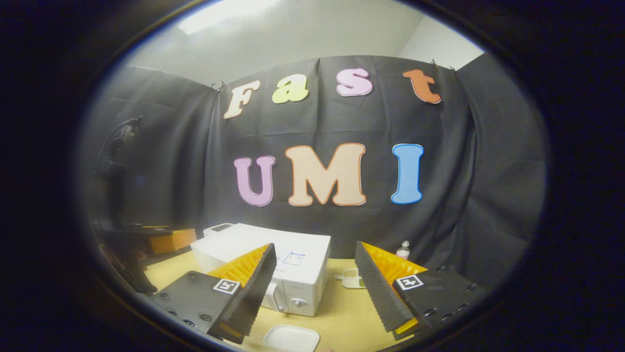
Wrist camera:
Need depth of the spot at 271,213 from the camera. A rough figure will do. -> About 74 cm
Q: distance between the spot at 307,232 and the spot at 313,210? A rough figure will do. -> About 13 cm
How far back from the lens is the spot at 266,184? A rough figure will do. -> About 74 cm
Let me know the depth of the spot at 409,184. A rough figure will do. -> About 61 cm
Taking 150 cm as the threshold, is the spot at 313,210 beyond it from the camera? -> No
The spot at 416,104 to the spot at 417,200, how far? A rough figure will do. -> About 54 cm
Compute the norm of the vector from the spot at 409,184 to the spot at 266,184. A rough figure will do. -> About 68 cm
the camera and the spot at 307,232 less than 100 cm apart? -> Yes
